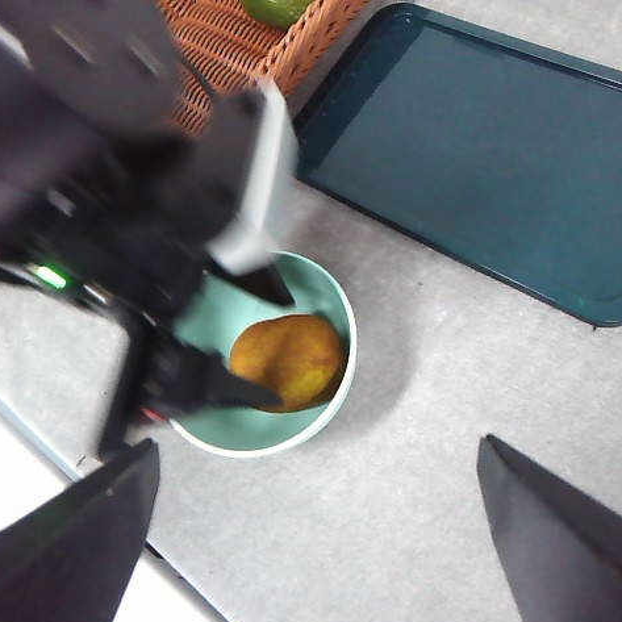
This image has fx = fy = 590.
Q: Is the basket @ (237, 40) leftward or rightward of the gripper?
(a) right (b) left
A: (b) left
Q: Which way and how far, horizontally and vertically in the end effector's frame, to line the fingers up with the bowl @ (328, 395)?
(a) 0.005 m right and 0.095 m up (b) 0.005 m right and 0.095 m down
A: (b) 0.005 m right and 0.095 m down
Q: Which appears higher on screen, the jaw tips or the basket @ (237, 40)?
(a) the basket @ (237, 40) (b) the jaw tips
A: (a) the basket @ (237, 40)
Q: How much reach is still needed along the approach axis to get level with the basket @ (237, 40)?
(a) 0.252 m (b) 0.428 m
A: (b) 0.428 m
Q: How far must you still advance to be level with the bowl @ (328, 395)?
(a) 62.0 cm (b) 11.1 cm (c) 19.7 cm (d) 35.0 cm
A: (c) 19.7 cm
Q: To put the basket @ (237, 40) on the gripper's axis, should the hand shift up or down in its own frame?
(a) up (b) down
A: (a) up
